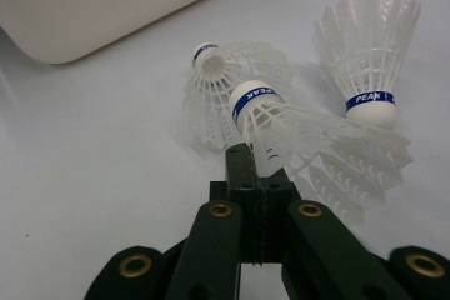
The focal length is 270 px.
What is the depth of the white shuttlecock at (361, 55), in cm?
15.5
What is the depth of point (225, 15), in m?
0.255
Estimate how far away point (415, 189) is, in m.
0.143
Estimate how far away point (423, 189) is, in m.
0.143
